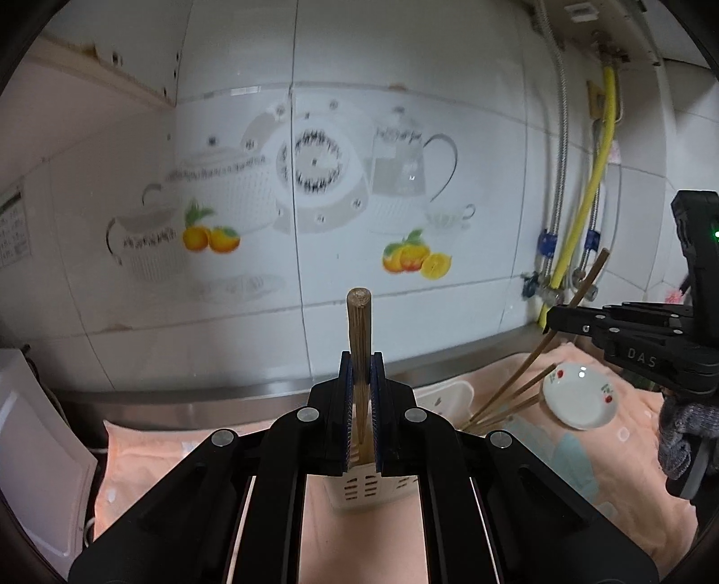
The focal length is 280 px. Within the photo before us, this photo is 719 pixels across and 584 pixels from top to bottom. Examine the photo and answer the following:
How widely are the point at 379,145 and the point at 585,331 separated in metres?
0.26

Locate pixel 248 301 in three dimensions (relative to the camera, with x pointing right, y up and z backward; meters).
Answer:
(-0.131, -0.012, -0.300)

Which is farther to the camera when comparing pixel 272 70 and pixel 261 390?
pixel 261 390

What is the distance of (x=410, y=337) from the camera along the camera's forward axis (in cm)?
39.3

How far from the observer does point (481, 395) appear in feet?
1.46

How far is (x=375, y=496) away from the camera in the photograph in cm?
26.4

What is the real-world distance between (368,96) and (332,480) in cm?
39.4

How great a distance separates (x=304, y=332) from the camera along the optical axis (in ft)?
1.11

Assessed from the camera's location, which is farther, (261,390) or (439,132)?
(261,390)

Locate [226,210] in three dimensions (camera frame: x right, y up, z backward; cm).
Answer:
(-14.0, 8.2, -25.2)

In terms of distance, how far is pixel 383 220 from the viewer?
308 mm

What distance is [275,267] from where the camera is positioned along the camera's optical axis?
0.964 feet

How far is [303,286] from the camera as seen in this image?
31.3 centimetres

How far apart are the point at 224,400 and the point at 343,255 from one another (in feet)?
0.81

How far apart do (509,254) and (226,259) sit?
397 mm

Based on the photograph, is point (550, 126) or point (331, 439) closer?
point (331, 439)

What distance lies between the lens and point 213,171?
231 millimetres

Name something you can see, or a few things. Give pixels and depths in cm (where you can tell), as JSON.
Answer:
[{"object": "peach cloth", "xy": [629, 449]}, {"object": "wooden chopstick", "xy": [358, 314], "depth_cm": 9.7}, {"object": "white slotted utensil holder", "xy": [359, 492], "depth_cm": 24.8}]
